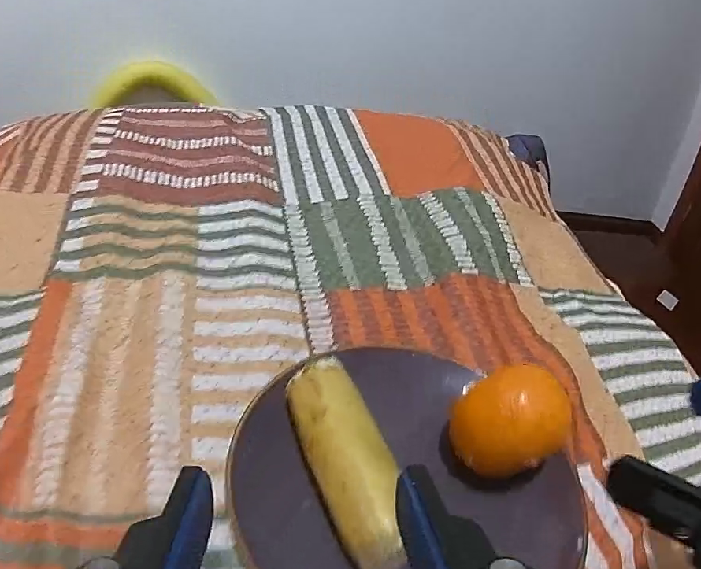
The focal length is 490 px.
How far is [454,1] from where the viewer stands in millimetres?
1199

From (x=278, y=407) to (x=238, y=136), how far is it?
0.376m

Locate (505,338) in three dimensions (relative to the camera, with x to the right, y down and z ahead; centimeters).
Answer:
(11.7, 3.8, 35.0)

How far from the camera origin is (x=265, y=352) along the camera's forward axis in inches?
11.89

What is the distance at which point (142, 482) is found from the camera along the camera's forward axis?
0.681 ft

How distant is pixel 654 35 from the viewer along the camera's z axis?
1383 mm

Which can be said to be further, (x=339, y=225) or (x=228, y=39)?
(x=228, y=39)

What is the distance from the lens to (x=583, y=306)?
0.411 metres

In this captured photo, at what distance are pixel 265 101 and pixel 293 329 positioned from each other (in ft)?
3.548

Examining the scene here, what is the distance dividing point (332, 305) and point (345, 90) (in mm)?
1098

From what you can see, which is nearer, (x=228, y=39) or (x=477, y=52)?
(x=228, y=39)

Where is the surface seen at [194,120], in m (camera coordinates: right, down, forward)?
(-0.174, -0.194, 0.516)

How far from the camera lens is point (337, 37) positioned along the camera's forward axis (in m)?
1.193

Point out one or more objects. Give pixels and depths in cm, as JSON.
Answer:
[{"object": "orange", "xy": [508, 418], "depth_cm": 22.4}, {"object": "dark purple plate", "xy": [509, 541], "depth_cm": 21.9}, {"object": "patchwork bedspread", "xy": [117, 319], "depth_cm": 29.9}]

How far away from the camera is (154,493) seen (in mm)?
204

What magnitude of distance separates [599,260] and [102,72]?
1786 mm

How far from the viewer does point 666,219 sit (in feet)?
6.233

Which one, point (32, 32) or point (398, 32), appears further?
point (398, 32)
